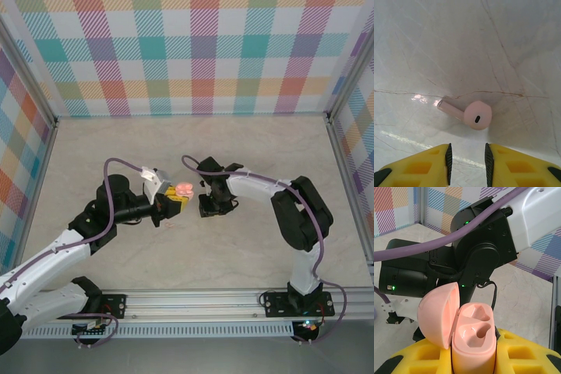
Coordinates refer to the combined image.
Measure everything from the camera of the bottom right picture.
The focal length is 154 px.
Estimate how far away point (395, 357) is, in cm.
6.1
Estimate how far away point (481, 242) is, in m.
0.156
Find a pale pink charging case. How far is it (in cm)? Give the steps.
Position in the image: (474, 337)
Opposite edges: (432, 290), (494, 366)
Span in the image = √((494 − 432)² + (366 − 290)²) = 98 px
Real span ≈ 4.5 cm
Depth = focal length × real span / span in the image = 154 × 4.5 / 98 = 7.1 cm
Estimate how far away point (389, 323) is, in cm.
25.2
